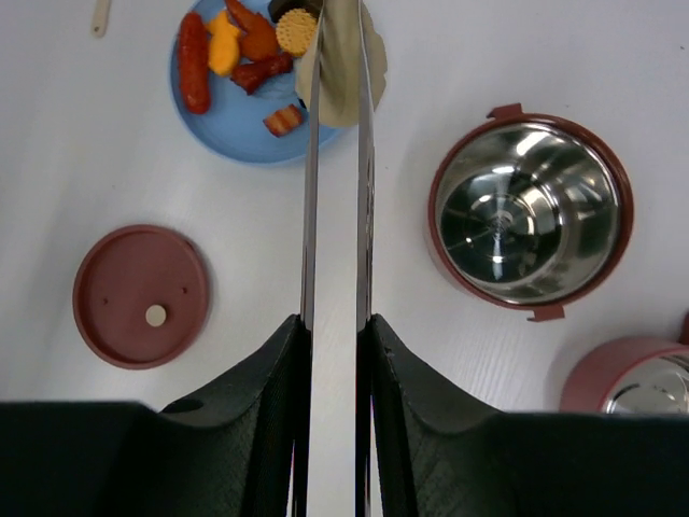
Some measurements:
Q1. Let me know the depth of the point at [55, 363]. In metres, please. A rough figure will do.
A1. ~0.43 m

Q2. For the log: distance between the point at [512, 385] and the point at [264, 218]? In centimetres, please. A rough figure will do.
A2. ~29 cm

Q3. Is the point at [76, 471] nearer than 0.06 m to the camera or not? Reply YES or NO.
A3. YES

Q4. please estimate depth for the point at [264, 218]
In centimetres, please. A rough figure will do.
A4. ~42 cm

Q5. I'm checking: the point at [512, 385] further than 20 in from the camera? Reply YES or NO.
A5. NO

